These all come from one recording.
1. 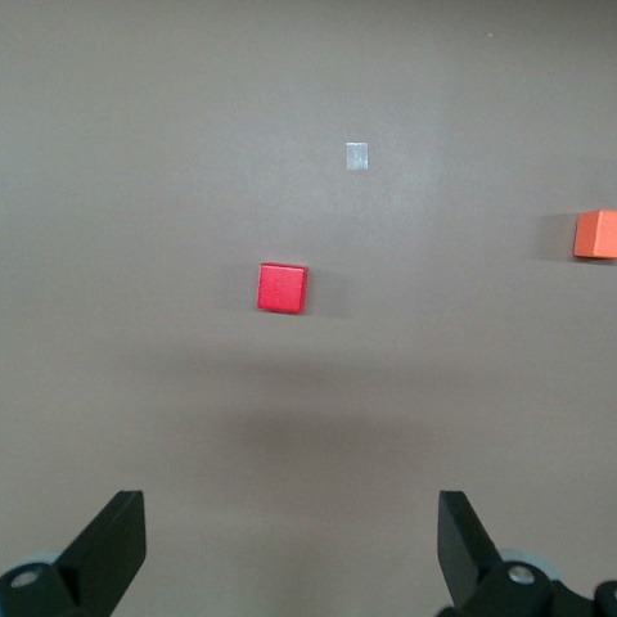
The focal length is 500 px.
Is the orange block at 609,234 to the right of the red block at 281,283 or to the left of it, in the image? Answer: right
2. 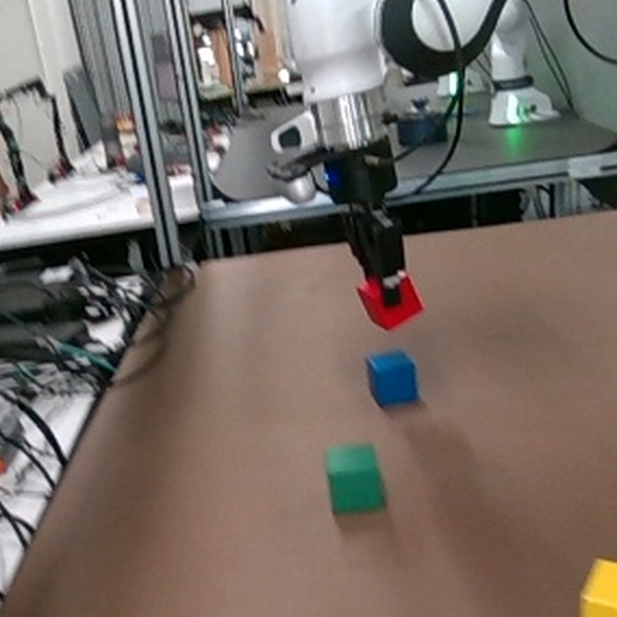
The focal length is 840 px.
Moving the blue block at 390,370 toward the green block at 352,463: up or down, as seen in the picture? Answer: down
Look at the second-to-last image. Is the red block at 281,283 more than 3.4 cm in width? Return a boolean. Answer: true
